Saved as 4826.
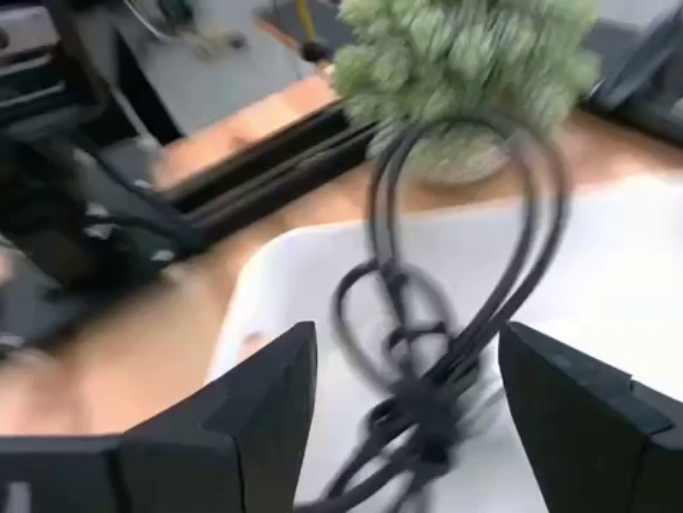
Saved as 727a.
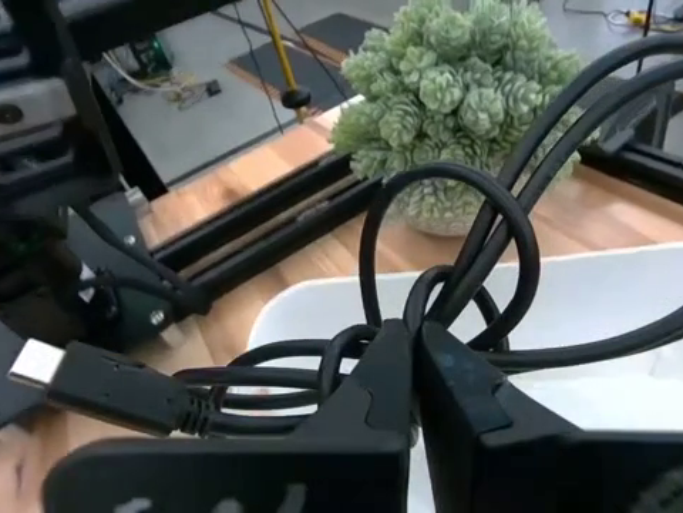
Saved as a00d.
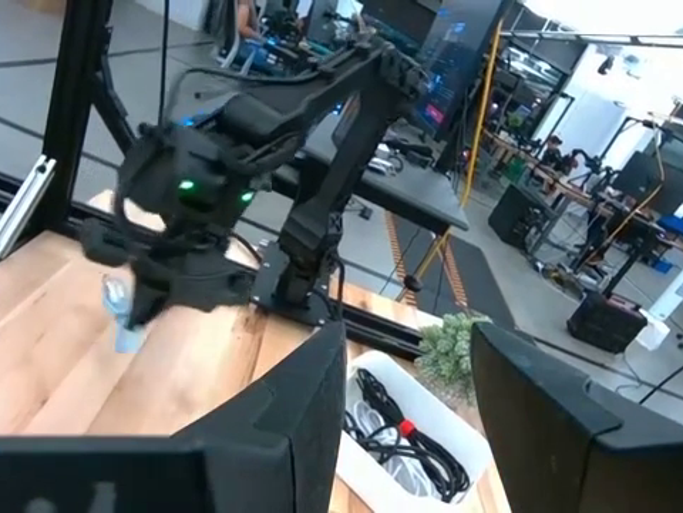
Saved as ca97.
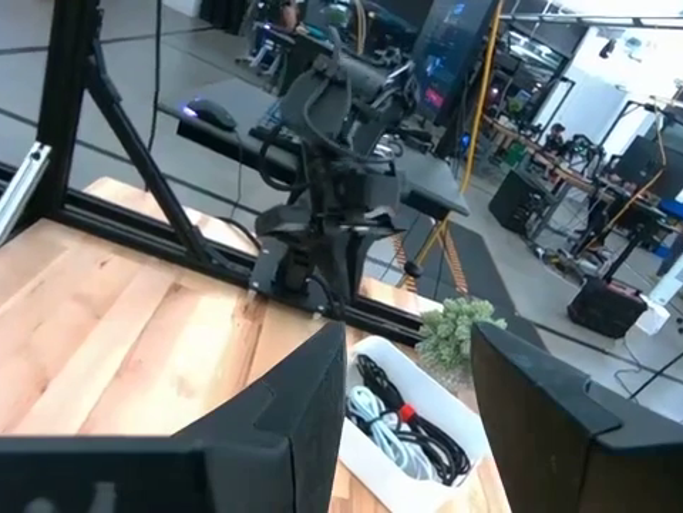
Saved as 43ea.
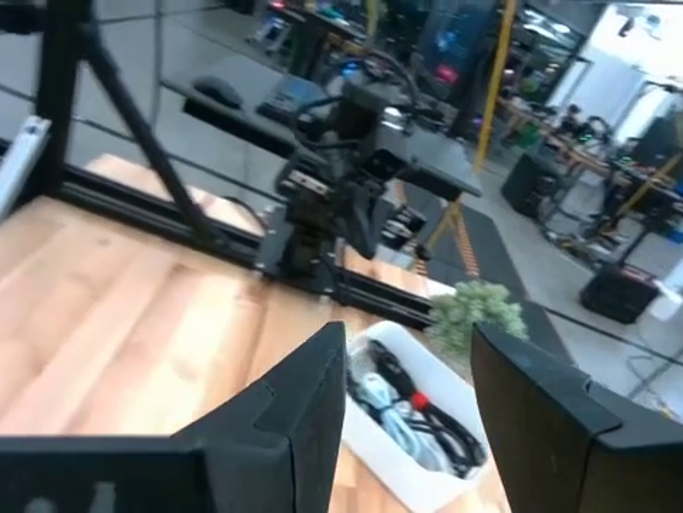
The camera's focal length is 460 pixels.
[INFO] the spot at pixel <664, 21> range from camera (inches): 174
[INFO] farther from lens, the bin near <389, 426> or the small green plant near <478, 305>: small green plant
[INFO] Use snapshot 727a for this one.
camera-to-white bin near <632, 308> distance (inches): 7
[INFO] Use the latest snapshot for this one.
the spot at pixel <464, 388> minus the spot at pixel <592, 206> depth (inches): -157
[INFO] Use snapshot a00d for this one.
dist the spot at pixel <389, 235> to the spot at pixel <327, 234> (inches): 117
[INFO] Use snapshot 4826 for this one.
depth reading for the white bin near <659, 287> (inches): 7
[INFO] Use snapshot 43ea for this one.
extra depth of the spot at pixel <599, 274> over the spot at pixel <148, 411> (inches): 112
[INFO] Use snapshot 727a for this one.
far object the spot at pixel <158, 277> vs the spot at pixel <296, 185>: spot at pixel <296, 185>
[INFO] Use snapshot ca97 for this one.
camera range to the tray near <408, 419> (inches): 22
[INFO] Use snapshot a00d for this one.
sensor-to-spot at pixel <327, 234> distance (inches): 26
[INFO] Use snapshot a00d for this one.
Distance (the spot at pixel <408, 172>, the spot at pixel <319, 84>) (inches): 34
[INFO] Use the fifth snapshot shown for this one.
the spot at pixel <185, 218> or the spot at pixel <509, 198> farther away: spot at pixel <509, 198>
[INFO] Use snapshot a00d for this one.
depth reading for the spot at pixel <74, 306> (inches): 22
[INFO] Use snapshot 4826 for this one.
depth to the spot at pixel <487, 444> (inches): 7
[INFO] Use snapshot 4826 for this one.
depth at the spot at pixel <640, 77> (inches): 11
